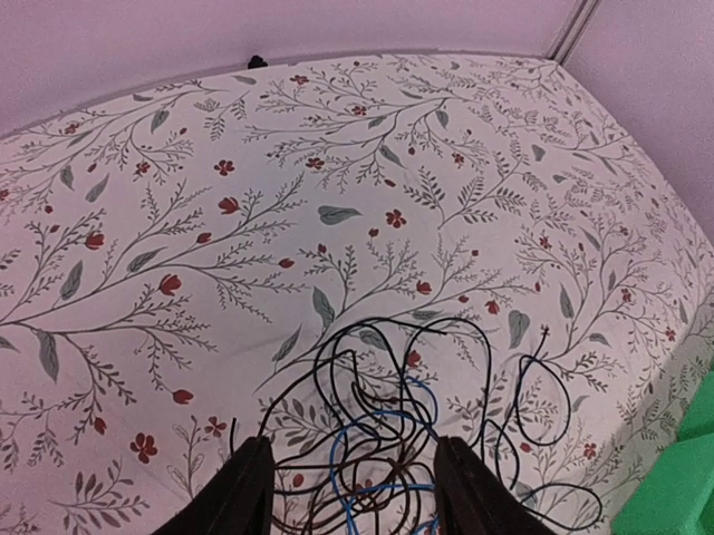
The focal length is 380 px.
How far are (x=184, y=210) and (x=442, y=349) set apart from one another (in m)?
0.21

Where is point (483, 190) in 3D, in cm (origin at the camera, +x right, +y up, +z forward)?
(11.9, 6.6, 33.0)

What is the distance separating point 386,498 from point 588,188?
0.38 meters

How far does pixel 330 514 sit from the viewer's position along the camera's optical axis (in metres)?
0.18

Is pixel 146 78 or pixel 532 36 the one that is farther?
pixel 532 36

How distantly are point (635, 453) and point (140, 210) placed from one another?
43.7 centimetres

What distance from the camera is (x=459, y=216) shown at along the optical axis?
0.31m

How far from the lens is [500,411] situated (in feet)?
0.75

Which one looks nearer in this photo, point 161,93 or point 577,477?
point 577,477

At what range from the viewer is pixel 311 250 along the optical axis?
0.865 ft

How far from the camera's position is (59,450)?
161mm

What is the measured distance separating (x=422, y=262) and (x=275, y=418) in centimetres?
15.0

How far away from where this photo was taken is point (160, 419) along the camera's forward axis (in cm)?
18.8

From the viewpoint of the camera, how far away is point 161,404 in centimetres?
19.3

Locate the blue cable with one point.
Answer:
(379, 429)

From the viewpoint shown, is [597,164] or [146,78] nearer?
[146,78]

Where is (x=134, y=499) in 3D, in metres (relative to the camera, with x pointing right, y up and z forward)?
(-0.123, -0.133, 0.161)

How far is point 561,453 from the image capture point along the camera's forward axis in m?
0.22
